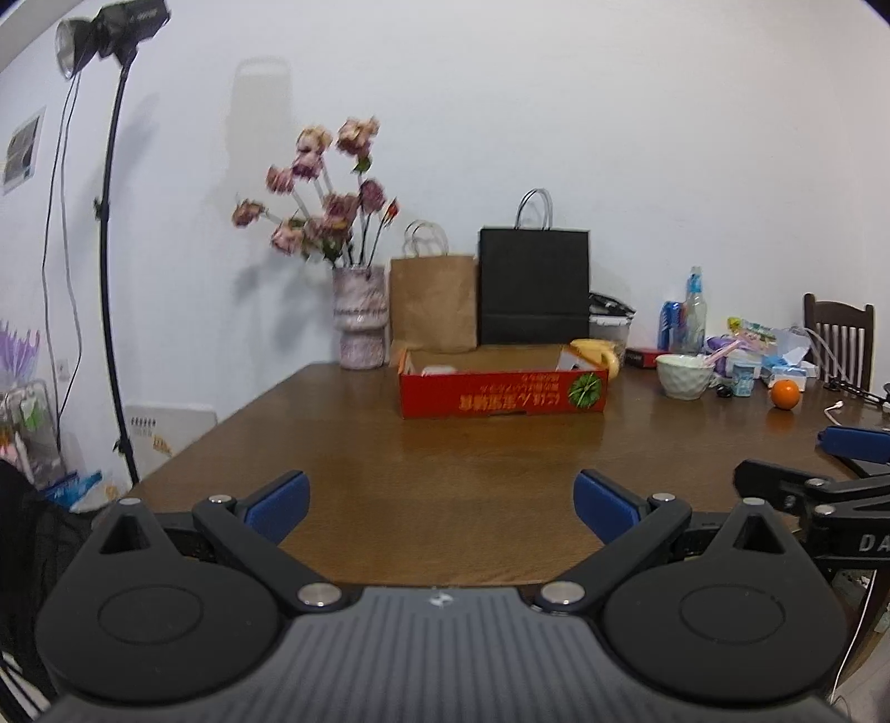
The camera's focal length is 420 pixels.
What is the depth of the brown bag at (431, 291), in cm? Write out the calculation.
Physical size ~ 20.8 cm
Edge pixels: (390, 292), (475, 291)
Apparent size = sqrt((475 - 390)**2 + (292 - 291)**2) = 85 px
Depth = focal length * physical size / apparent size = 420 * 20.8 / 85 = 102.8 cm
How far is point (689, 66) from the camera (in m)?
0.837
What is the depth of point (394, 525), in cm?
35.0
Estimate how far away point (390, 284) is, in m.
0.999
